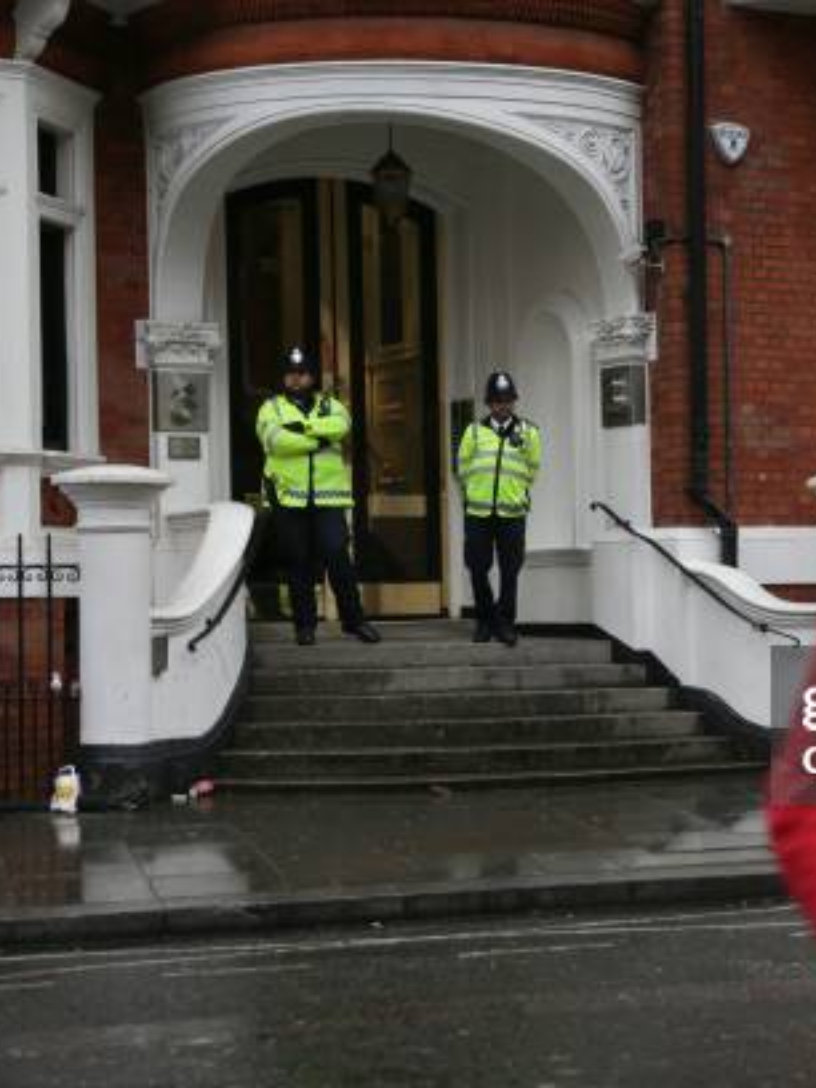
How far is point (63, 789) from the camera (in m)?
12.469
